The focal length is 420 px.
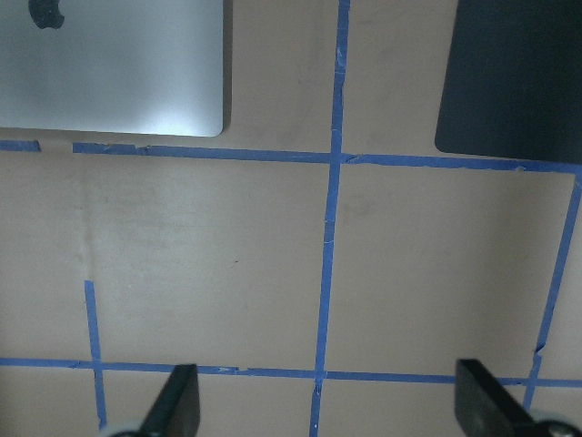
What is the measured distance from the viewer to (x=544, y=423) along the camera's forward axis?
0.346ft

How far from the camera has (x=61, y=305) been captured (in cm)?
44.9

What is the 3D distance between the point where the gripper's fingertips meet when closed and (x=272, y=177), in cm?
27.0

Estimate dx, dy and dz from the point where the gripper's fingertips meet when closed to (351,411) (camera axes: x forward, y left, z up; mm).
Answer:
(324, -55, -164)

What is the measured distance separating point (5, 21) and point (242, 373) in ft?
1.343

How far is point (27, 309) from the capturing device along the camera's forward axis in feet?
1.479

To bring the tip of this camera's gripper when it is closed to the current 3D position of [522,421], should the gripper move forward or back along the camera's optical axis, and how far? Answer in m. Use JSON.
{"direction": "back", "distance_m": 0.051}

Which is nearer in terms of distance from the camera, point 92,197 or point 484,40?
point 484,40

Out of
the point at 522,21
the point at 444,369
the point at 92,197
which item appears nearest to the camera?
the point at 522,21

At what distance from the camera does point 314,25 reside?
37.2 cm

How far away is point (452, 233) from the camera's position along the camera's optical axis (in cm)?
42.4

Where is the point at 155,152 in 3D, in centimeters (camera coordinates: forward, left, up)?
(40.4, 13.1, 6.3)

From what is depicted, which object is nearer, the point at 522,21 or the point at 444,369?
the point at 522,21

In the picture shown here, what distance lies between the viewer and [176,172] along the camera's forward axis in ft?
1.343

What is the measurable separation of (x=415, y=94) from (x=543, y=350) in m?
0.314

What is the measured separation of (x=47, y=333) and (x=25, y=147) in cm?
20.2

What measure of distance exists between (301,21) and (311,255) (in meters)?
0.219

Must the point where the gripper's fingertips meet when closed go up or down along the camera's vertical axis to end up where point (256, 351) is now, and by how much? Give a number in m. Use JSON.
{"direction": "down", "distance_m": 0.088}

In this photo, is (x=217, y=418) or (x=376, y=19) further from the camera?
(x=217, y=418)

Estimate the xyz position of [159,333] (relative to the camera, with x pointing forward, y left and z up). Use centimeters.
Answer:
(45.8, 14.4, -12.4)

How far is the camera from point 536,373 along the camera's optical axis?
18.46 inches

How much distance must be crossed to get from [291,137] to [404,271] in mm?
179

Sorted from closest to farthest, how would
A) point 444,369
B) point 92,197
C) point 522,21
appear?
1. point 522,21
2. point 92,197
3. point 444,369

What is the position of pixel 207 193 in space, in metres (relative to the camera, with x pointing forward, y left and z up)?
(0.415, 0.083, 0.025)

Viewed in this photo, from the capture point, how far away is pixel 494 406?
0.381 feet

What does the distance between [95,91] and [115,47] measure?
0.142ft

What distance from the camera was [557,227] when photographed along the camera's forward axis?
1.384 ft
